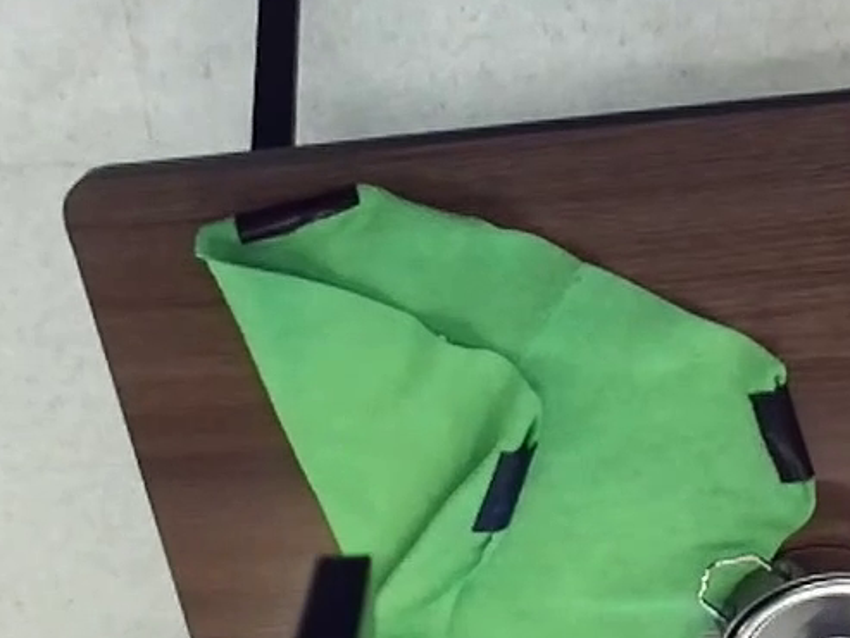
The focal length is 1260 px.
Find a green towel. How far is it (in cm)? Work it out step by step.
Position in the image: (452, 347)
Edge pixels: (325, 511), (761, 348)
Apparent span = sqrt((761 - 325)^2 + (511 - 348)^2) = 465 px
Actual span: about 20.0 cm
Distance from the camera = focal length * actual span / apparent span = 1260 * 20.0 / 465 = 54.2 cm
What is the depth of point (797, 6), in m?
1.11
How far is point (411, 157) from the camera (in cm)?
49.0
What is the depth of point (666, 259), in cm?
50.0
